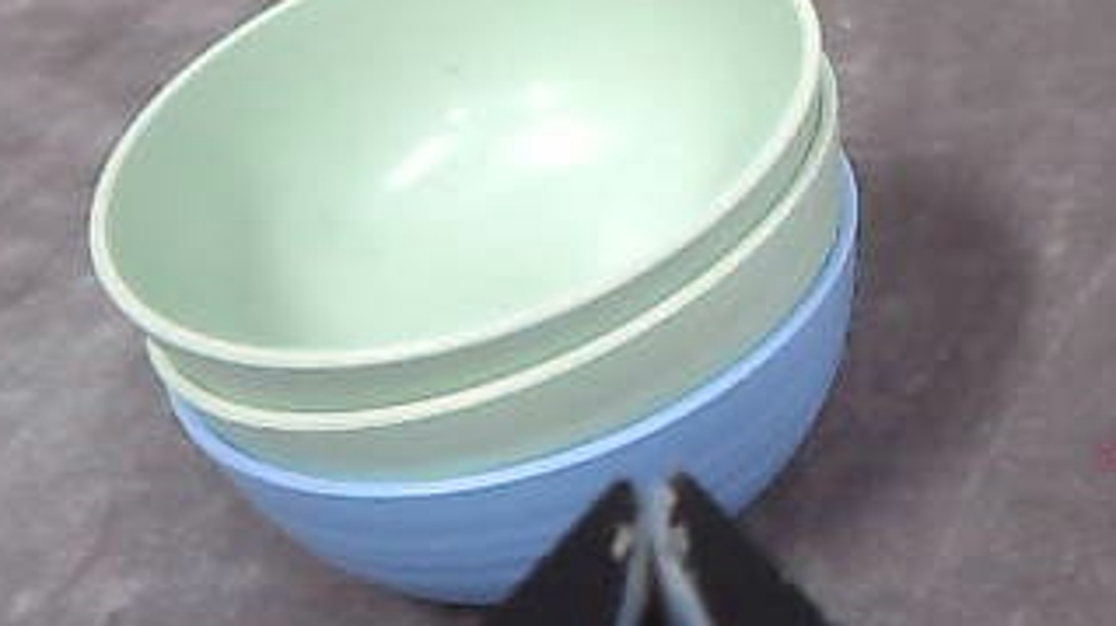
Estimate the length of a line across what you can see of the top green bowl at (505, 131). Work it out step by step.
True size ~ 12.7 cm
Edge pixels: (114, 296), (813, 17)
Size in pixels = sqrt((813 - 114)**2 + (296 - 17)**2) = 753 px
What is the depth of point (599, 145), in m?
0.368
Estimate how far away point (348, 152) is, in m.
0.351
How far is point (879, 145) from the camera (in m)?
0.410
